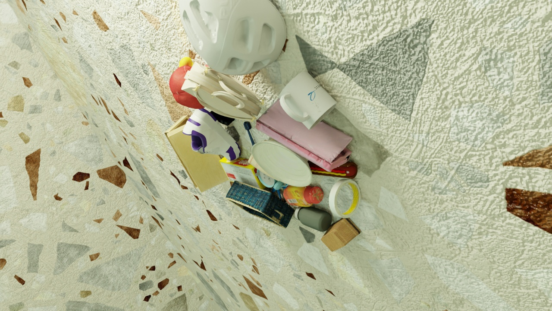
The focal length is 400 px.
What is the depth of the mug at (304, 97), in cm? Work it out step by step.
Opposite edges: (287, 83), (322, 119)
Real size: about 10.6 cm
Apparent size = sqrt((322 - 287)^2 + (119 - 83)^2) = 50 px
Depth = focal length * real size / apparent size = 400 * 10.6 / 50 = 84.8 cm
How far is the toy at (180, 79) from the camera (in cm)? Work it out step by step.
Opposite edges: (183, 57), (195, 109)
Real size: about 15.0 cm
Apparent size = sqrt((195 - 183)^2 + (109 - 57)^2) = 53 px
Depth = focal length * real size / apparent size = 400 * 15.0 / 53 = 113.2 cm
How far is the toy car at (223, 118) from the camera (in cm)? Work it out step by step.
Opposite edges: (209, 112), (234, 120)
Real size: about 7.9 cm
Apparent size = sqrt((234 - 209)^2 + (120 - 112)^2) = 26 px
Depth = focal length * real size / apparent size = 400 * 7.9 / 26 = 121.5 cm
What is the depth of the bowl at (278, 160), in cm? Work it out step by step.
Opposite edges: (251, 147), (311, 180)
Real size: about 17.7 cm
Apparent size = sqrt((311 - 251)^2 + (180 - 147)^2) = 68 px
Depth = focal length * real size / apparent size = 400 * 17.7 / 68 = 104.1 cm
